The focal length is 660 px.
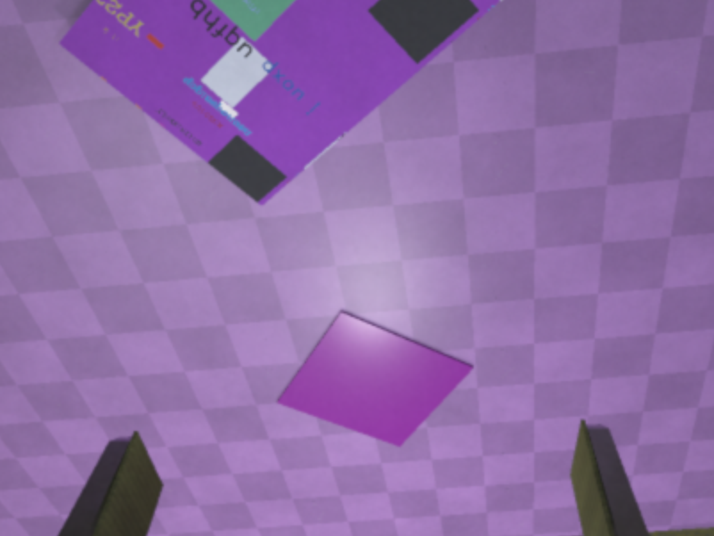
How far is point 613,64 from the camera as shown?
1.025 feet

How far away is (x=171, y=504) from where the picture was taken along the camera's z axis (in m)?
0.575

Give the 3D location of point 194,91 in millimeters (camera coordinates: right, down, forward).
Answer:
(-78, -86, 327)

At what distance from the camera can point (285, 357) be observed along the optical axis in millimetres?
456

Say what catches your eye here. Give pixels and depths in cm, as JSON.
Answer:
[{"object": "tile", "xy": [373, 380], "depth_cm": 46.2}]

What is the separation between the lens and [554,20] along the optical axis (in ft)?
0.989

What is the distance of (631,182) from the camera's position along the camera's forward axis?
353 mm

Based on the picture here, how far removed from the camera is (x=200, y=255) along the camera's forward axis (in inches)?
15.94

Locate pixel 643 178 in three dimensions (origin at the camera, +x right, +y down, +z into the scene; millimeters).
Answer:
(158, -49, 351)

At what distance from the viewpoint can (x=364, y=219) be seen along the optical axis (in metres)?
0.381

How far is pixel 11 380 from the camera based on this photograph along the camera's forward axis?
485 mm
